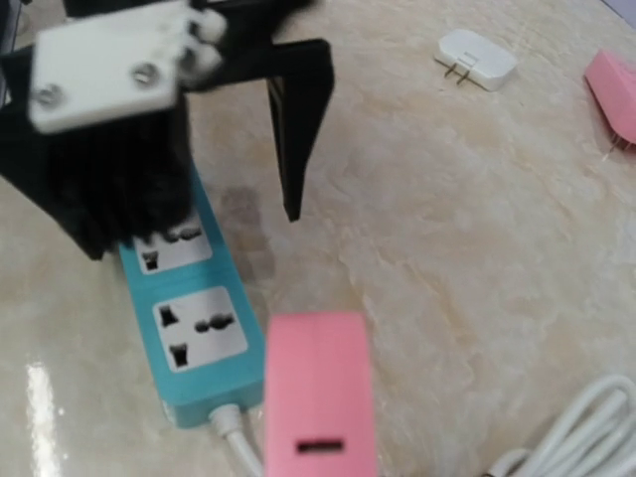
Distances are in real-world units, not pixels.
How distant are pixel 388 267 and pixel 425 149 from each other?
0.357 feet

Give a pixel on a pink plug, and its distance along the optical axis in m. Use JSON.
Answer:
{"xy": [318, 397], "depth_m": 0.075}

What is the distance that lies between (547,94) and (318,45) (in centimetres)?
32.4

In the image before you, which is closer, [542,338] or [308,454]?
[308,454]

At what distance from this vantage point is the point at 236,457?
0.208m

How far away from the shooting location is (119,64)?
4.84 inches

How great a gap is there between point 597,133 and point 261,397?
0.361m

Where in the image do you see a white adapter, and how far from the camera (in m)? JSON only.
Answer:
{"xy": [479, 58], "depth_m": 0.407}

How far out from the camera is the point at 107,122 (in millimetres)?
113

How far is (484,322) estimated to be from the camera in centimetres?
26.8

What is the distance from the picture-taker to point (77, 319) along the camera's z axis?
0.234 m

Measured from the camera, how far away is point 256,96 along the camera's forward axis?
0.355 meters

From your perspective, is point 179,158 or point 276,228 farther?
point 276,228

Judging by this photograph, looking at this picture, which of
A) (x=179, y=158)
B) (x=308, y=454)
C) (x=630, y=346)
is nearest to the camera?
(x=308, y=454)

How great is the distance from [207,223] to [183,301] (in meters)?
0.045

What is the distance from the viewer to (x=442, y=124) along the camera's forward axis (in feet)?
1.203

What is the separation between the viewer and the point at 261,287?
0.858 feet

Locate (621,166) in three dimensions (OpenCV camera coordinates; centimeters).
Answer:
(25.3, -5.9, 37.6)

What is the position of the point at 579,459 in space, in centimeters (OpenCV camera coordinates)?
(12.8, 10.6, 21.5)
